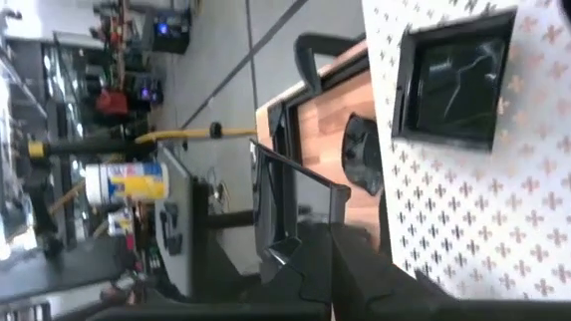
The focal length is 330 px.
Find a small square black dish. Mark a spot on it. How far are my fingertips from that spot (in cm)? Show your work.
Where the fingertips would meet: at (329, 237), depth ≈ 10.9 cm
Small square black dish: at (452, 54), depth ≈ 16.8 cm
Ahead = object depth − fingertip depth = 16.8 − 10.9 = 5.9 cm
Right of the fingertips ≈ 7.1 cm
Down from the fingertips ≈ -8.5 cm
Straight-line distance = √(ahead² + right² + down²) = √(5.9² + 7.1² + (-8.5)²) = 12.5 cm
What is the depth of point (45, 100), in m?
4.742
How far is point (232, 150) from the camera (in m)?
3.265
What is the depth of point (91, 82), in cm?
508.2
